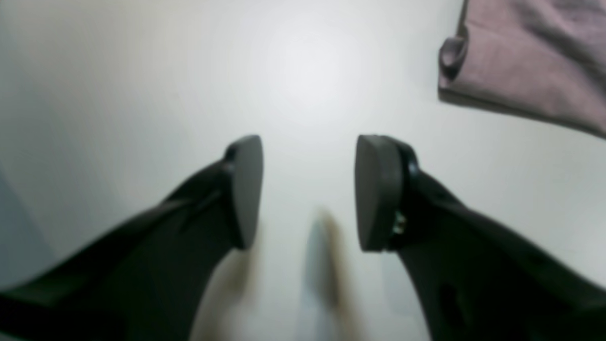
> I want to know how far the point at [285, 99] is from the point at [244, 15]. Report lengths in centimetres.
Estimated: 7 cm.
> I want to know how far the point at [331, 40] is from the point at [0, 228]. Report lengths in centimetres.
Estimated: 25 cm.
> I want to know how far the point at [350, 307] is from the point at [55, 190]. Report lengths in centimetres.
Estimated: 20 cm.
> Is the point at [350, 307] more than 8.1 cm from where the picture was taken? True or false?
true
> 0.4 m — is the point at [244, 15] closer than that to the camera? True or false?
true
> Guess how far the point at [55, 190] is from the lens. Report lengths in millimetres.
Maybe 176 mm.
